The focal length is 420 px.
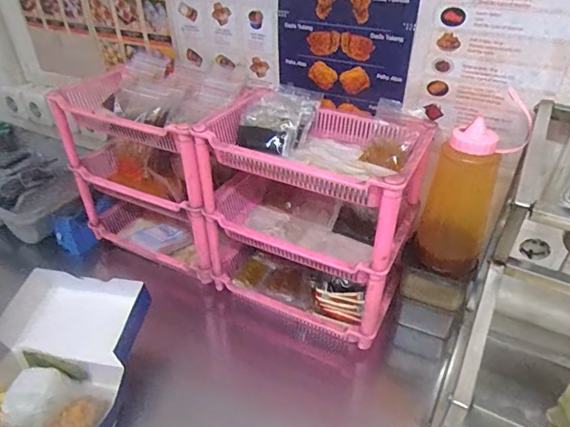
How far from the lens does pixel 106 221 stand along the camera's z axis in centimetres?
92.2

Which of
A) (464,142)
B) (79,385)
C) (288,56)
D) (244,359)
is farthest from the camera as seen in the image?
(244,359)

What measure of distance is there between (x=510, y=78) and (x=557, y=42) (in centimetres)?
6.1

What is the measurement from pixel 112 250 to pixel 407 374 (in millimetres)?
652

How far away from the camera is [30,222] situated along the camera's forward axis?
0.837 m

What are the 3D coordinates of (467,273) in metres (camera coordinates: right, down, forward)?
(0.272, 0.090, 0.626)

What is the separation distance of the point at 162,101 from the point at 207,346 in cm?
52.0

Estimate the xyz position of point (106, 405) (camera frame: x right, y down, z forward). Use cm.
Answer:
(-24.4, 26.2, 57.8)

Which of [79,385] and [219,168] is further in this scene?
[219,168]

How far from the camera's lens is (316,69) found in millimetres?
659

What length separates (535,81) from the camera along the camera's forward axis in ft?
1.729

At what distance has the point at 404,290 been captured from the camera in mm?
681

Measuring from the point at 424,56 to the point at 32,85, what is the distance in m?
0.937

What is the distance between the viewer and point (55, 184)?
965 mm

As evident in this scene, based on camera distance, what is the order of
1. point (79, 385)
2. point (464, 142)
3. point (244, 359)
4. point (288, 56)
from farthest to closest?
point (244, 359) → point (288, 56) → point (79, 385) → point (464, 142)

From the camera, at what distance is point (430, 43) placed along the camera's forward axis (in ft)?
1.838

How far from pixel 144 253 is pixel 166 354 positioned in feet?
0.788

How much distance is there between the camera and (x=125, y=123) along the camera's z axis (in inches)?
26.74

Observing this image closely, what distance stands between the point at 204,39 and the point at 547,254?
64.8 cm

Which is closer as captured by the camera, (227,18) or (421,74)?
(421,74)

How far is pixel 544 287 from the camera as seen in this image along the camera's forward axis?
2.249 ft

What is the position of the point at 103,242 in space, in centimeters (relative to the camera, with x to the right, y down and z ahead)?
(-38.9, 6.3, 91.1)
